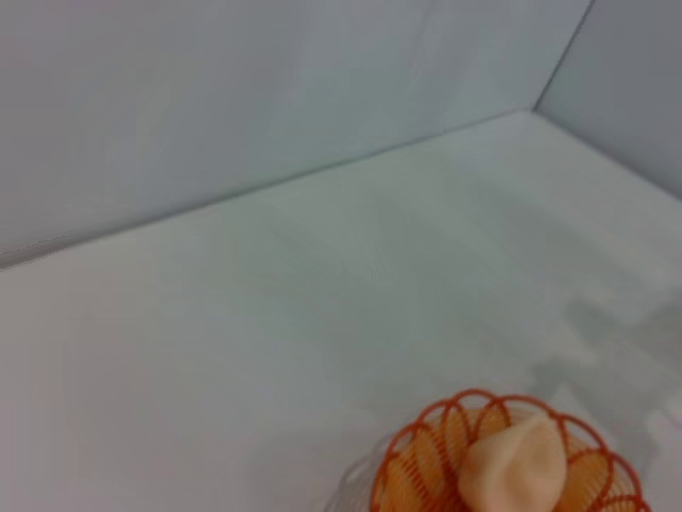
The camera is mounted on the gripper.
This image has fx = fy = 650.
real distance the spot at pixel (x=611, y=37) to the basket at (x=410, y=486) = 28.3 inches.
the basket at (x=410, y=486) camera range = 13.7 inches.
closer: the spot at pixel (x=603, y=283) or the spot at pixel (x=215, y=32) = The spot at pixel (x=215, y=32).
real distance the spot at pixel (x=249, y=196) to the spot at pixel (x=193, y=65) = 5.9 inches.
